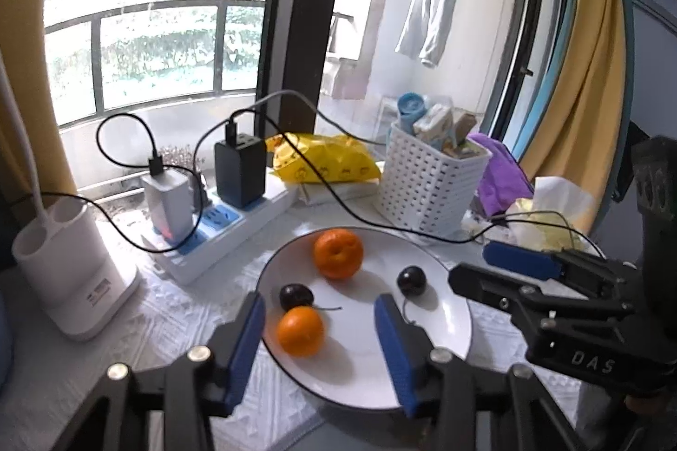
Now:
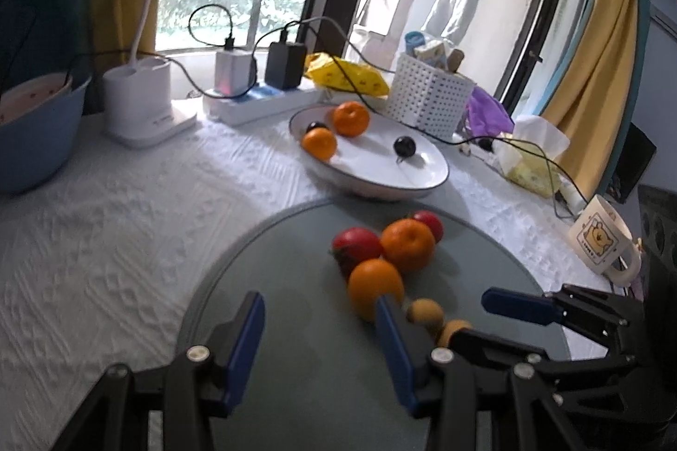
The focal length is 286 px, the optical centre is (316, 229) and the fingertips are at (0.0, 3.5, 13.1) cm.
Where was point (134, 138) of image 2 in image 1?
[71, 333]
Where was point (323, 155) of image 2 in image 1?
[308, 353]
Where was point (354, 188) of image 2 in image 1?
[354, 408]
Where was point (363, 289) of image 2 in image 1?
out of view
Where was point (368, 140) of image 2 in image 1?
[363, 275]
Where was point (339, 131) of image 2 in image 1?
[324, 274]
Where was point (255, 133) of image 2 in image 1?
[214, 297]
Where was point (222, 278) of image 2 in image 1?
out of view
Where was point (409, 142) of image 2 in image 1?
[417, 276]
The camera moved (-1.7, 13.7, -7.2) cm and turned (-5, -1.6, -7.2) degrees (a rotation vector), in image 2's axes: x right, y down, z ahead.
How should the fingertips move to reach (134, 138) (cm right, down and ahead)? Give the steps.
In image 1: (71, 333)
Lens distortion: too large to triangulate
Depth ≈ 23.8 cm
Right of the camera ≈ -18.7 cm
Down from the camera ≈ -9.4 cm
From the fingertips = (right, down, depth) − fingertips = (-18.7, -9.4, 23.8) − (0.0, 3.5, 13.1) = (-18.7, -12.9, 10.7) cm
Between the fingers? no
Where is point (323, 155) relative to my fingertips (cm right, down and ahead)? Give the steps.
In image 1: (308, 353)
Lens distortion: small
Corrected for the turn = (308, 353) rotated by (5, 1.6, 7.2) degrees = (303, 323)
Parallax in y = 323 − 155 = 168 px
Pixels from centre = 323 − 229 = 94 px
Depth = (focal length × move down − pixels from centre × move ahead) / parallax = (286 × 13.7 − 94 × (-7.2)) / 168 = (3918.2 − (-676.8)) / 168 = 4595 / 168 = 27.4 cm
Right of the camera ≈ 0.7 cm
Down from the camera ≈ -7.3 cm
From the fingertips = (right, down, depth) − fingertips = (0.7, -7.3, 27.4) − (0.0, 3.5, 13.1) = (0.7, -10.8, 14.3) cm
Between the fingers? no
